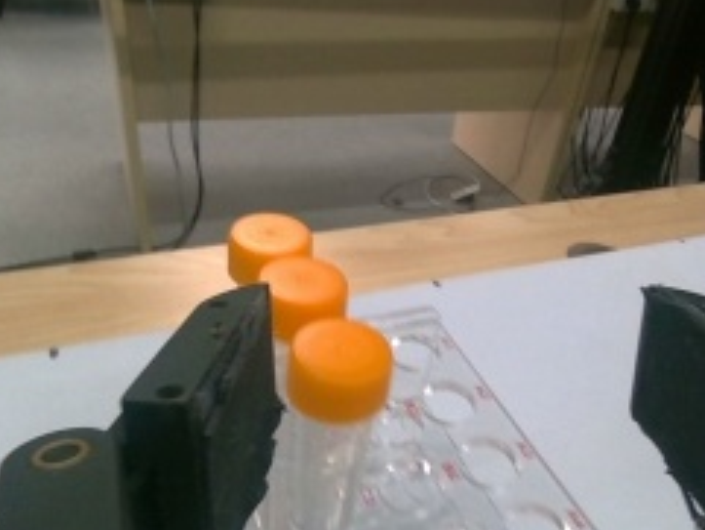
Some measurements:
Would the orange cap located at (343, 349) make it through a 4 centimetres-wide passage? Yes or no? Yes
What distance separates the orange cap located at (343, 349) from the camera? 12.5 centimetres
